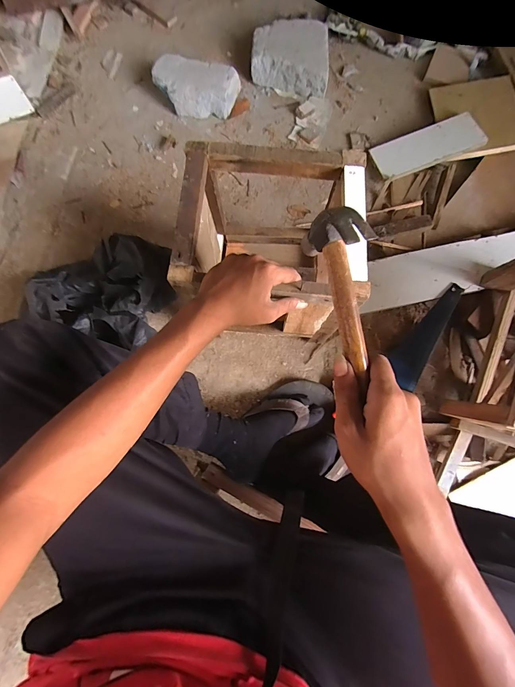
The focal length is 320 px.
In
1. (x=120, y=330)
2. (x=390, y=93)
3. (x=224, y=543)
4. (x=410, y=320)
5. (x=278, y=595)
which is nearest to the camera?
(x=278, y=595)

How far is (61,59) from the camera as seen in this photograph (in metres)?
0.896

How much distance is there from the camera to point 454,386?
0.715 metres

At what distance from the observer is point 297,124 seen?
85.3 cm

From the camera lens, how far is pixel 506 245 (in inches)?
27.94

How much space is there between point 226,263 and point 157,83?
0.738 metres

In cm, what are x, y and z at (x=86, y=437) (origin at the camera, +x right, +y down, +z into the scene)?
(-15.2, 8.4, 28.3)

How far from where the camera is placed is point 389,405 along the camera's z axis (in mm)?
256

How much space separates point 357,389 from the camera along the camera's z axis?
283 mm

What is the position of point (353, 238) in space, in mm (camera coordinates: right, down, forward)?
(74, -80, 244)

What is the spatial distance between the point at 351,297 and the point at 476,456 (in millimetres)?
631

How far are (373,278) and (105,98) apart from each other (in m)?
0.875

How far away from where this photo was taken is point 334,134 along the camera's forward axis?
843 mm

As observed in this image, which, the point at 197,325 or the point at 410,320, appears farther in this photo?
the point at 410,320

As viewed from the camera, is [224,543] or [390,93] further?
[390,93]

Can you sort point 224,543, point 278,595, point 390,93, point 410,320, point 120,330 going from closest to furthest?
1. point 278,595
2. point 224,543
3. point 120,330
4. point 410,320
5. point 390,93

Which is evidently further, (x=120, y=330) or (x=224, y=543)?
(x=120, y=330)

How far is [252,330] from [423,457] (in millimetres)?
400

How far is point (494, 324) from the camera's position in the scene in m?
0.686

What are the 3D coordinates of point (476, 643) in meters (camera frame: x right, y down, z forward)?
(0.156, 0.214, 0.227)

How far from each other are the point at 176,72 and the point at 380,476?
1007mm

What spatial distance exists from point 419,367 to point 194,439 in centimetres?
49.7

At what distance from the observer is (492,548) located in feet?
1.345
